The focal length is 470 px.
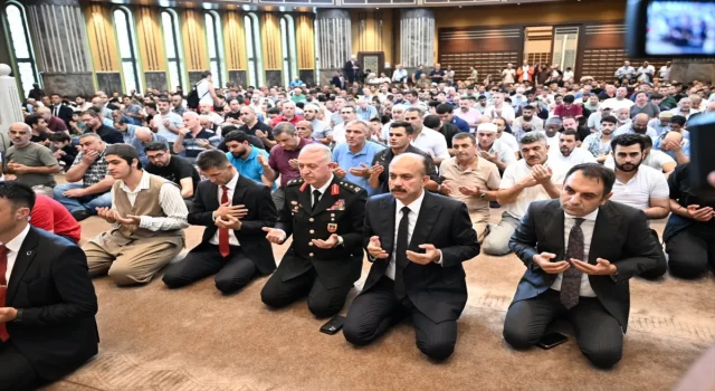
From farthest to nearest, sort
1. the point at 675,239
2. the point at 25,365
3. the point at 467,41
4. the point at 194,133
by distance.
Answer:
the point at 467,41
the point at 194,133
the point at 675,239
the point at 25,365

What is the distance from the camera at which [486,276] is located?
396 cm

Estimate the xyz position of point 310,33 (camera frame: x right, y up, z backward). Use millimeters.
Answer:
(-2100, 7196, -20734)

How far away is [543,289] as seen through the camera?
9.20 ft

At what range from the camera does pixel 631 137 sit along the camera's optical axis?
3.70m

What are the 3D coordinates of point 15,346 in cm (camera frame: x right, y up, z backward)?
(-183, -81, -250)

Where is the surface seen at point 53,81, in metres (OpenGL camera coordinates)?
(-9.03, 3.38, -13.86)

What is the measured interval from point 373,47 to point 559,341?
2026 centimetres

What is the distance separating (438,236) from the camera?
288cm

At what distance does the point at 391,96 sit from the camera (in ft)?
40.5

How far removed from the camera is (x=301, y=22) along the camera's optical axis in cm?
2038

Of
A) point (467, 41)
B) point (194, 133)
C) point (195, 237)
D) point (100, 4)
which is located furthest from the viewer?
point (467, 41)

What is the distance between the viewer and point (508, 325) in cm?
281

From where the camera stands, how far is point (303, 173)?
3318mm

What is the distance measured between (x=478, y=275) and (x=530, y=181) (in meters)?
0.90

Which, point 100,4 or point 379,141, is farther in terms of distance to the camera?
point 100,4

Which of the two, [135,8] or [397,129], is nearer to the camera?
[397,129]

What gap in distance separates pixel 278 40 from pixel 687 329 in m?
19.4

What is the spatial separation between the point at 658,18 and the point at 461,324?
2.46 metres

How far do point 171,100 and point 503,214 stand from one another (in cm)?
832

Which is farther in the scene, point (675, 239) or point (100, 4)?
point (100, 4)

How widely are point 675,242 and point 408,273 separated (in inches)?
99.1

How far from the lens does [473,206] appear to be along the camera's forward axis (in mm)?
4887
